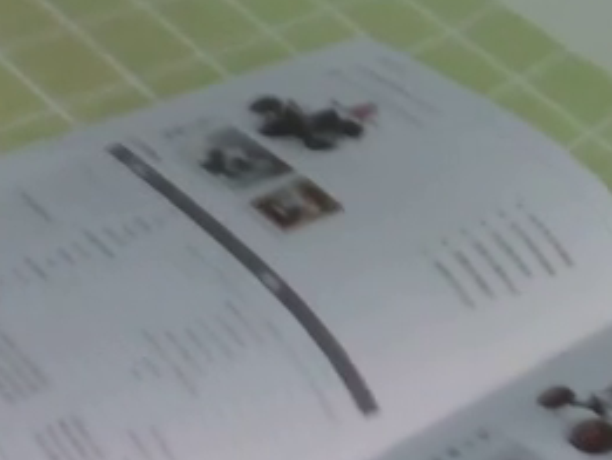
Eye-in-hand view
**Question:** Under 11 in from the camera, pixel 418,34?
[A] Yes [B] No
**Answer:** B

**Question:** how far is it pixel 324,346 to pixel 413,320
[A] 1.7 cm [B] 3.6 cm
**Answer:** B

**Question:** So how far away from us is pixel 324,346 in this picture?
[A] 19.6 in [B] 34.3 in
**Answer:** A

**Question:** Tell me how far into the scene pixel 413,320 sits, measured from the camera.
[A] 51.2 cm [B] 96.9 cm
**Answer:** A

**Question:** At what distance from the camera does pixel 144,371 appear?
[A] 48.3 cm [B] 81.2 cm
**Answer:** A

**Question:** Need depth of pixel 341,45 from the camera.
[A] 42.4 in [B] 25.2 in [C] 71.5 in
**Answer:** B

